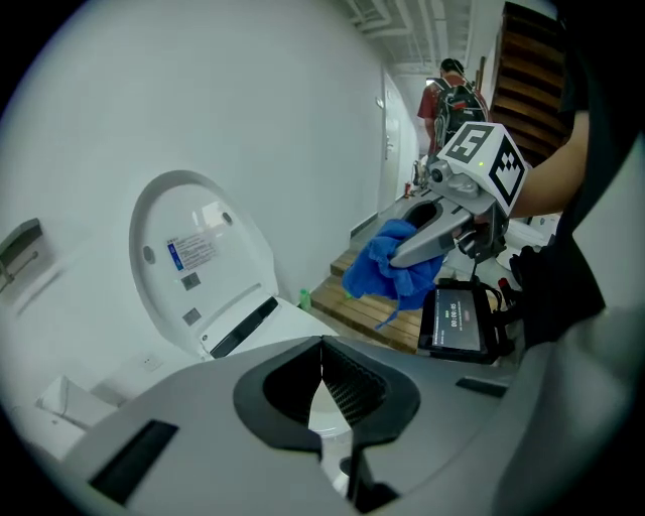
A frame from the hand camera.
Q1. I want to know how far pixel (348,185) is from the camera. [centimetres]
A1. Roughly 123.1 cm from the viewpoint.

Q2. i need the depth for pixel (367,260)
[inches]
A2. Looks like 7.1 in.

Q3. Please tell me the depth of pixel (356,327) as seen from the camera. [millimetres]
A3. 1011 mm or so.

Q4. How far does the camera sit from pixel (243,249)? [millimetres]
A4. The camera is 541 mm from pixel (243,249).

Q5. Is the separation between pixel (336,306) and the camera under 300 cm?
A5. yes

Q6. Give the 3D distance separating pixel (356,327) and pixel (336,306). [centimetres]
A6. 21.0 cm or so.

